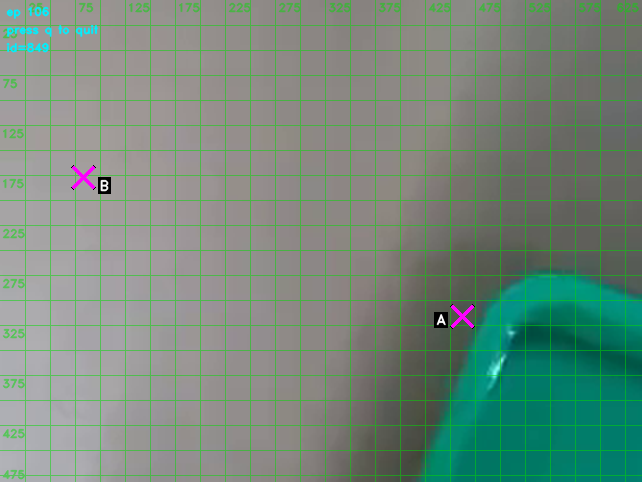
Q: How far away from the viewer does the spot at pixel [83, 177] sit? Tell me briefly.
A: It's about 47.3 cm away.
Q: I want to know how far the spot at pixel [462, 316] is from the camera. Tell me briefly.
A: Approximately 48.9 cm.
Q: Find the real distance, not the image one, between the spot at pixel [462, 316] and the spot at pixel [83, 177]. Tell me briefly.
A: It comes to 21.0 cm.
